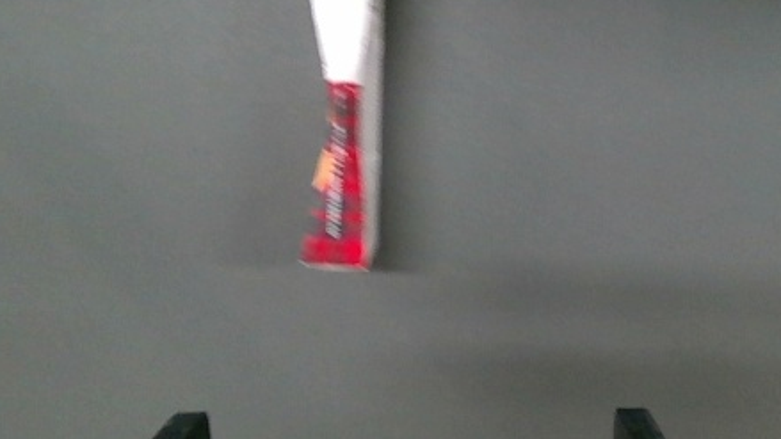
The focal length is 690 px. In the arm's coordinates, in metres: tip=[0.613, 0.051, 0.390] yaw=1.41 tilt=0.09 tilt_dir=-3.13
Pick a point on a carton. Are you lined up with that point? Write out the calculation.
Carton: pixel (344, 103)
Spot straight below the gripper: (448, 223)
Gap right in the image ≈ -0.062 m
Gap up in the image ≈ 0.089 m
Image right, in the arm's axes = (cos(yaw), sin(yaw)) = (cos(1.41), sin(1.41)) = (0.160, 0.987)
Image up, in the arm's axes = (-sin(yaw), cos(yaw)) = (-0.987, 0.160)
Move = gap right · image right + gap up · image up = -0.062 · (0.160, 0.987) + 0.089 · (-0.987, 0.160) = (-0.098, -0.047) m
Target = tip + move = (0.613, 0.051) + (-0.098, -0.047) = (0.515, 0.004) m
Length of the move = √((-0.098)² + (-0.047)²) = 0.109 m
Lined up (within 0.02 m)? 0.109 ≥ 0.02, so no
